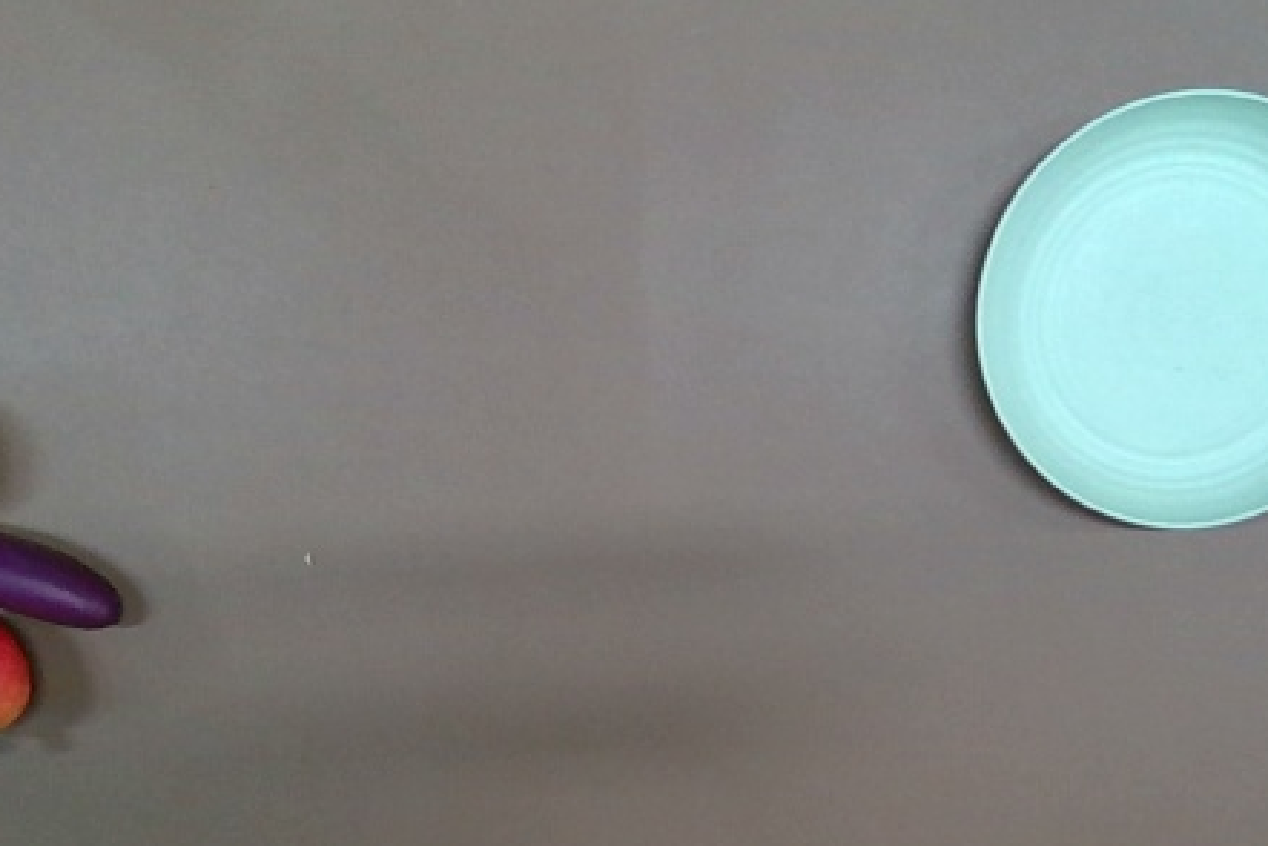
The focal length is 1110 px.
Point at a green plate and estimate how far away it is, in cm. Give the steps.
Location: (1194, 308)
Edges: (1193, 90), (1193, 529)
Size in pixels = 529 - 90 = 439 px
True size ≈ 22.5 cm
Distance from the camera = focal length · true size / size in pixels = 1110 · 22.5 / 439 = 56.9 cm
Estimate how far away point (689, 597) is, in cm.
63.9
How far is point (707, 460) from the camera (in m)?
0.625
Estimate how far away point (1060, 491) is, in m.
0.615
